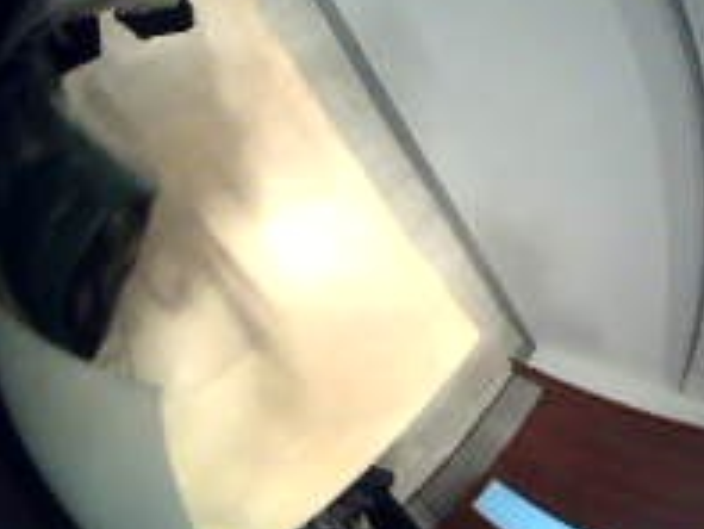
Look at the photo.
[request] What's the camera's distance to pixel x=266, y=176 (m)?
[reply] Along the camera's viewing axis, pixel x=266, y=176 is 0.136 m out.
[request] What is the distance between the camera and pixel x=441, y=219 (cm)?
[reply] From the viewpoint of this photo, pixel x=441, y=219 is 99.5 cm away.
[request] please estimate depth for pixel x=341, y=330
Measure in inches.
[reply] The range from the camera to pixel x=341, y=330 is 6.4 in.
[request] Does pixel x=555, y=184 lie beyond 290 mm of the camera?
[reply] yes
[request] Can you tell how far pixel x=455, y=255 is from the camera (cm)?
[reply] In this image, the depth of pixel x=455, y=255 is roughly 104.2 cm.
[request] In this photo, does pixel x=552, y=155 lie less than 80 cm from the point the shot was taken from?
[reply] yes
